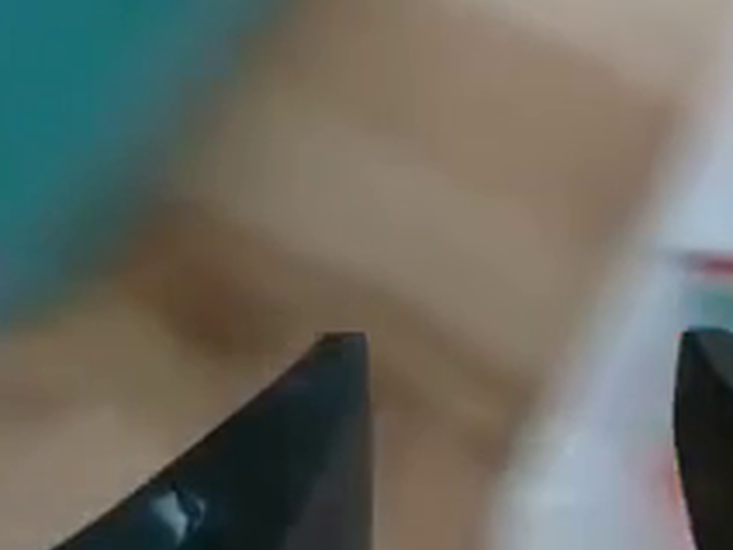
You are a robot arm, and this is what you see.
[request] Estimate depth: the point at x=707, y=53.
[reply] The point at x=707, y=53 sits about 26.8cm away.
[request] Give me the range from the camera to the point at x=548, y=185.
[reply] Estimated at 26.4cm.
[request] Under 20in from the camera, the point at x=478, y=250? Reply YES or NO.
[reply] YES.
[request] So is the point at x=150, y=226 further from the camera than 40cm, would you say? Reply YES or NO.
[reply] NO.
